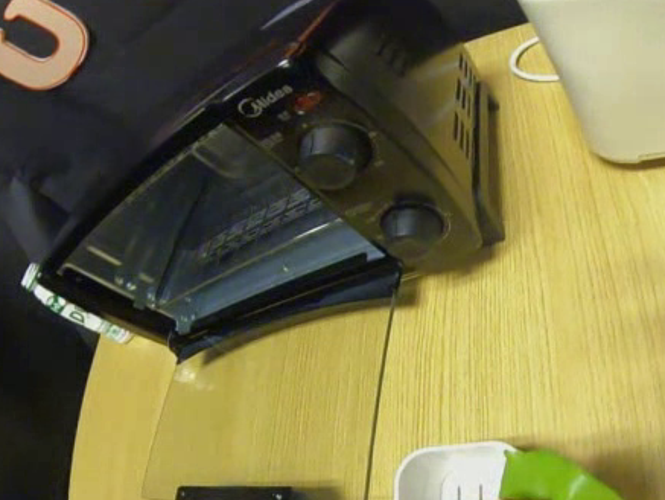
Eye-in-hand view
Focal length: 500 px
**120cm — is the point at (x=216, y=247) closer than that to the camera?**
Yes.

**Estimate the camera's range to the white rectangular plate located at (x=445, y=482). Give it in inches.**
Approximately 8.3in.

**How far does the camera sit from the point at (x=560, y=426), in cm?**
Approximately 21.4cm.

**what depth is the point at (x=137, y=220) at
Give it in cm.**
Approximately 46.9cm.

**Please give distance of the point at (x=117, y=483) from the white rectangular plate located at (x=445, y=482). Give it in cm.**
Approximately 48.2cm.

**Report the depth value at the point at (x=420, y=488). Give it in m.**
Approximately 0.211m.

